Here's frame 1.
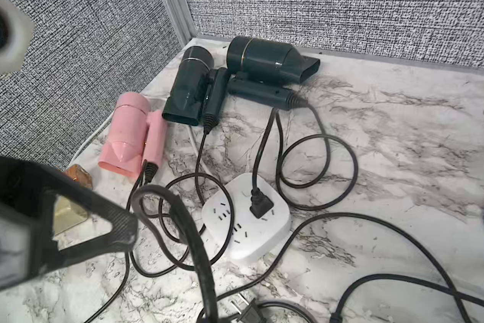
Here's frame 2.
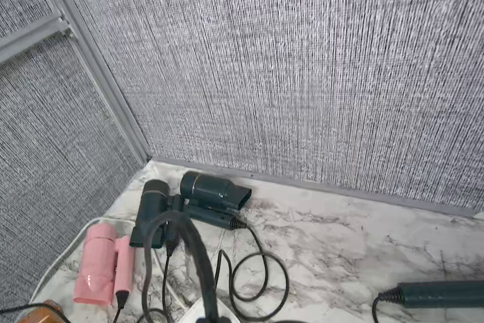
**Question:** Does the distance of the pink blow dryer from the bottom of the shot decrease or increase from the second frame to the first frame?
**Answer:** increase

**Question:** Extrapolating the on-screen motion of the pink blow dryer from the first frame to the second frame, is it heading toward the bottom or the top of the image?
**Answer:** the bottom

